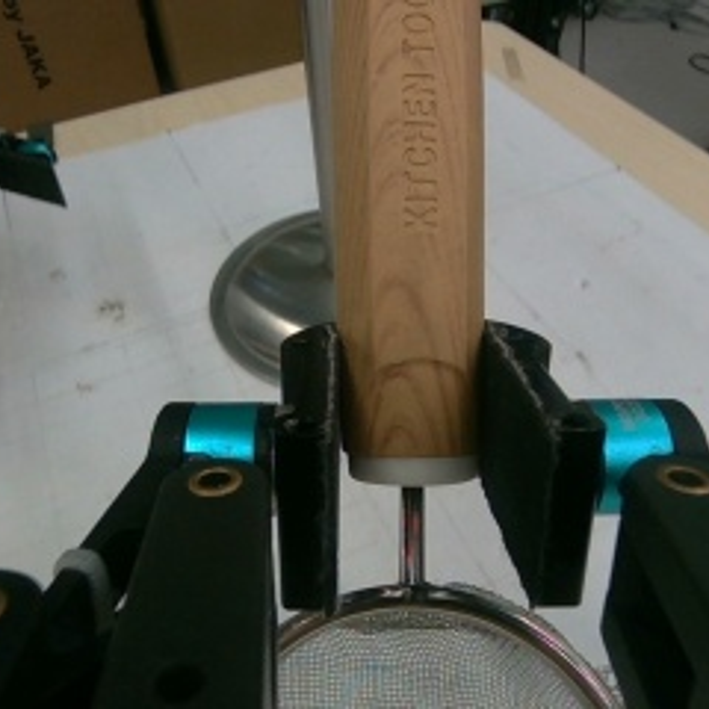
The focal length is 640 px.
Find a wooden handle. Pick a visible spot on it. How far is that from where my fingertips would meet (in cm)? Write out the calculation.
Where the fingertips would meet: at (393, 391), depth ≈ 11.2 cm
Wooden handle: at (406, 78), depth ≈ 9.9 cm
Forward = object depth - fingertip depth = 9.9 - 11.2 = -1.3 cm
Right of the fingertips ≈ 0.1 cm
Down from the fingertips ≈ -4.9 cm
Straight-line distance = sqrt(forward^2 + right^2 + down^2) = sqrt((-1.3)^2 + 0.1^2 + (-4.9)^2) = 5.1 cm
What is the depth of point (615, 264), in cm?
36.7
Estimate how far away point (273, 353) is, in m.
0.329
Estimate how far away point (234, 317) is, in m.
0.347
